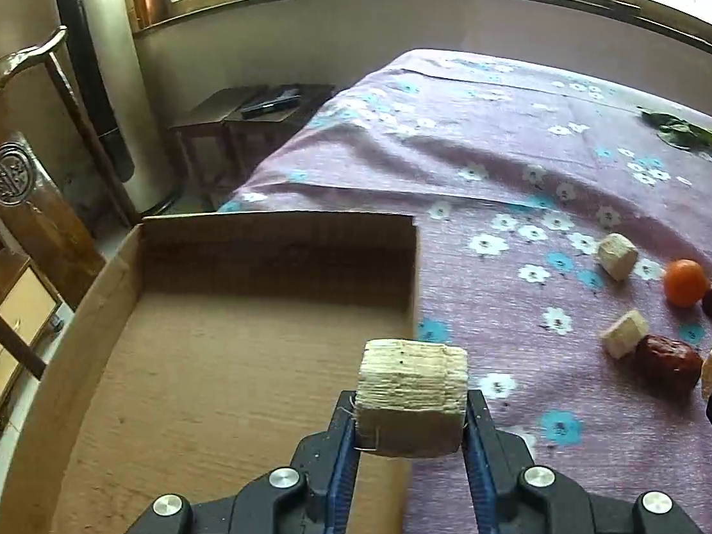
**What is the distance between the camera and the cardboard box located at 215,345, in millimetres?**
Close to 211 millimetres.

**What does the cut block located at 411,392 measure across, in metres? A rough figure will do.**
Approximately 0.03 metres.

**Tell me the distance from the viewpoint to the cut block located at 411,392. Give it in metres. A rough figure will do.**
It's 0.10 metres away.

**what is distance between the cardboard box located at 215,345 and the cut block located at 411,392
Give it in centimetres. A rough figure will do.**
Approximately 16 centimetres.

